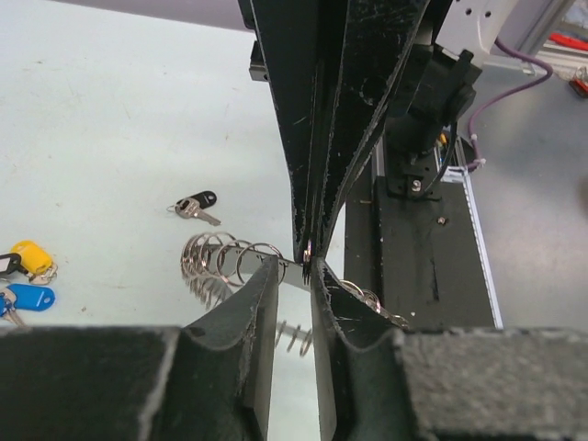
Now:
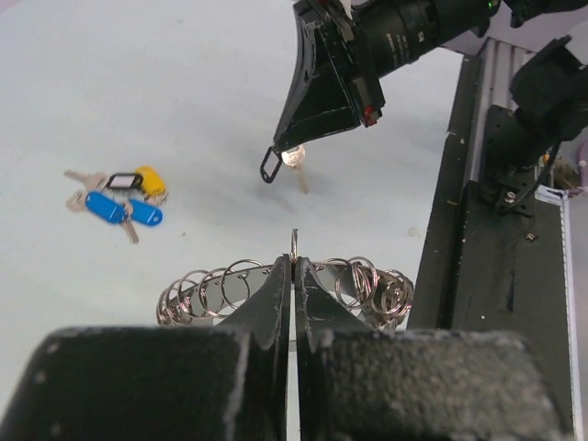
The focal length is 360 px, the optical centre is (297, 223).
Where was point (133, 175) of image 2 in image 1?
[8, 257]
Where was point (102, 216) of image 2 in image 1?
out of view
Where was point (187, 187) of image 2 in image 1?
[80, 253]
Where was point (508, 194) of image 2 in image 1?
[414, 182]
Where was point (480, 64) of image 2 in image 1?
hidden
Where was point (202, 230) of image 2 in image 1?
[105, 298]
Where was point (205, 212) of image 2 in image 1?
[105, 277]
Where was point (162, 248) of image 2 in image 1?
hidden
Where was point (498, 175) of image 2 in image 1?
[401, 165]
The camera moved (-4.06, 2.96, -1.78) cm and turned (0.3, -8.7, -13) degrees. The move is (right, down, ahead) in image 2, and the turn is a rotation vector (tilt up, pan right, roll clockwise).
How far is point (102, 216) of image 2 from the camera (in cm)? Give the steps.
Same point in image 1: out of view, so can't triangulate
Estimated depth ≈ 37.4 cm
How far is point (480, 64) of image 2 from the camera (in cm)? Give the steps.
Same point in image 1: hidden, so can't triangulate
Estimated depth ≈ 63.8 cm
